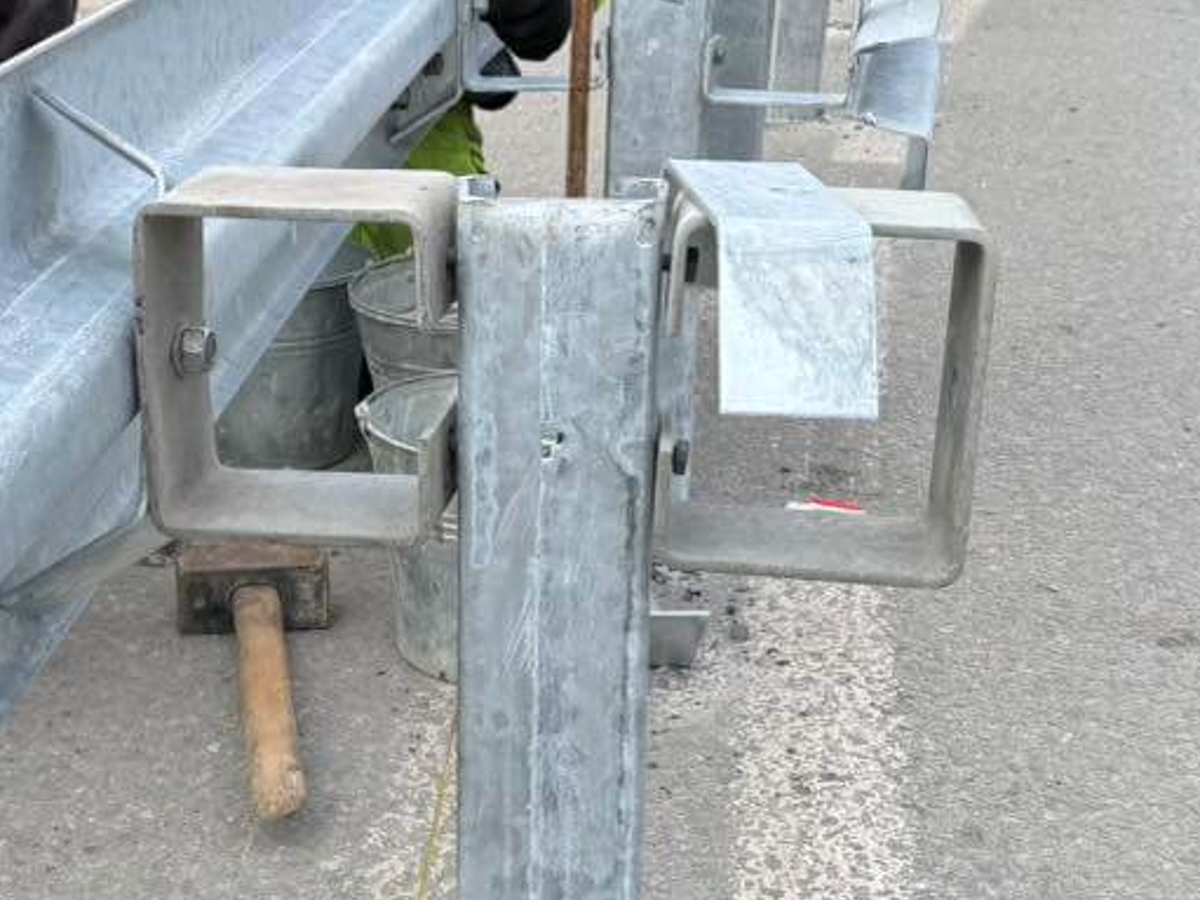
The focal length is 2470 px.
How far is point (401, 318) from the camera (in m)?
3.959
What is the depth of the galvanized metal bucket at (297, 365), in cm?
439.5
